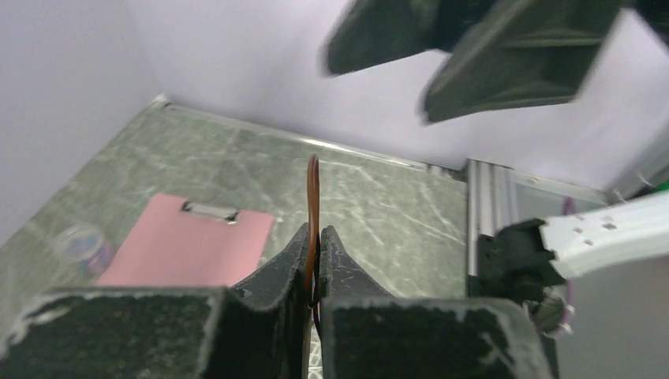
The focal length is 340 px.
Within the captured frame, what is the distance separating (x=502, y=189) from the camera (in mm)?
672

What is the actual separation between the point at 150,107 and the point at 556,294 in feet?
2.823

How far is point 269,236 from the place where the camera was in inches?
22.26

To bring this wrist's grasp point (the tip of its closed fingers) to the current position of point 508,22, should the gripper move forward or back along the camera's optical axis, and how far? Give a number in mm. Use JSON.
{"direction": "back", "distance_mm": 43}

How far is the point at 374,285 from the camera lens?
0.084m

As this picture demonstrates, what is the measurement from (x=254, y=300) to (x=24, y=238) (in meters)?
0.653

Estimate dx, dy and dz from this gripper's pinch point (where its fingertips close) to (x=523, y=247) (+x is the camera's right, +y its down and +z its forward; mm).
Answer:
(244, 52, 274)

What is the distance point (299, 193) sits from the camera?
62.7 centimetres

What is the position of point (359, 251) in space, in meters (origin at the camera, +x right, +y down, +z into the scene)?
(0.042, 0.098, 0.561)

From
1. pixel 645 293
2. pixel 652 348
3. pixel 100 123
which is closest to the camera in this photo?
pixel 652 348

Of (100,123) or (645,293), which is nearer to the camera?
(645,293)

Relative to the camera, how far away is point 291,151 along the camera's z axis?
695mm

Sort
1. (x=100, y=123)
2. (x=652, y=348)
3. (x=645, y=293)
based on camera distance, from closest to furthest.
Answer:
1. (x=652, y=348)
2. (x=645, y=293)
3. (x=100, y=123)

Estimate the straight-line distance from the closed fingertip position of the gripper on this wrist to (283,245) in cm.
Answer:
42.0

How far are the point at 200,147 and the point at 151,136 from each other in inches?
4.18

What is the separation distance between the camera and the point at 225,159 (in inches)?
26.19

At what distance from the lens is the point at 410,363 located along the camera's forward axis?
30mm

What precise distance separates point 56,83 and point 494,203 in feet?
2.574

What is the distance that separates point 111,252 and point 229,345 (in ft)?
1.888

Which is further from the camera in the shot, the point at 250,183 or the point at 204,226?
the point at 250,183

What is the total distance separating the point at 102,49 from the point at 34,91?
14.6 centimetres

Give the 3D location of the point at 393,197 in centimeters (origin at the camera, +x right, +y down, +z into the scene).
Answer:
(11.2, 1.0, 64.0)

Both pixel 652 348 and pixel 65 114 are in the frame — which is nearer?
pixel 652 348

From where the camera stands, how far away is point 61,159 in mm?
580

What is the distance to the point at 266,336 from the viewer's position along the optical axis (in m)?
0.048

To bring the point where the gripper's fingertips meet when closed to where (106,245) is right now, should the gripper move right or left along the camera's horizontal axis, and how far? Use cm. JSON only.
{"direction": "left", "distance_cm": 32.7}

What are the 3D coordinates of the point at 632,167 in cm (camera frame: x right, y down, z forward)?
(56.6, -4.5, 63.8)
